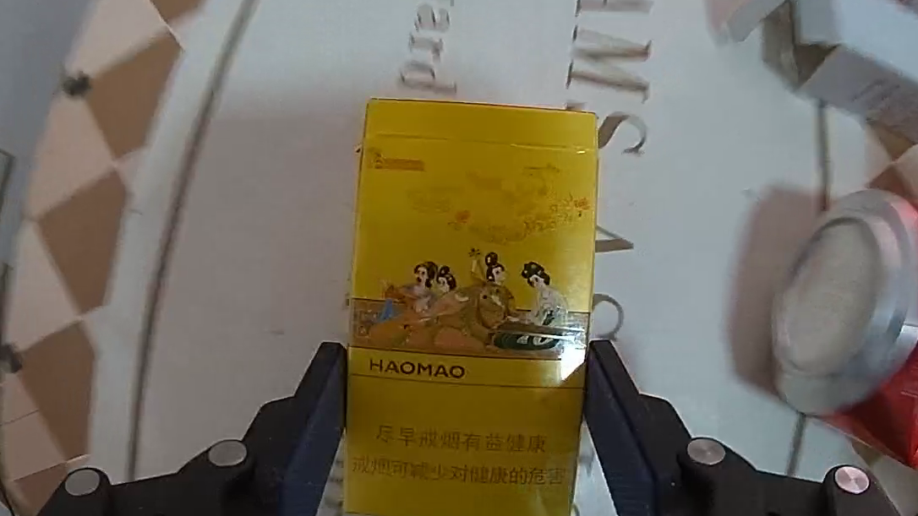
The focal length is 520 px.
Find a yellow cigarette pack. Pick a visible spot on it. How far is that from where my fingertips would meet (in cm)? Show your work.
Where the fingertips would meet: at (462, 350), depth ≈ 13.1 cm
Yellow cigarette pack: at (476, 202), depth ≈ 11.2 cm
Ahead = object depth - fingertip depth = 11.2 - 13.1 = -1.9 cm
Right of the fingertips ≈ 0.3 cm
Down from the fingertips ≈ -3.8 cm
Straight-line distance = √(ahead² + right² + down²) = √((-1.9)² + 0.3² + (-3.8)²) = 4.3 cm
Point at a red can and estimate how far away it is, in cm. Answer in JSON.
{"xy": [904, 267], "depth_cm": 9.5}
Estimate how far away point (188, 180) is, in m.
0.16
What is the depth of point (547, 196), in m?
0.11
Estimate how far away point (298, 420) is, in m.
0.09
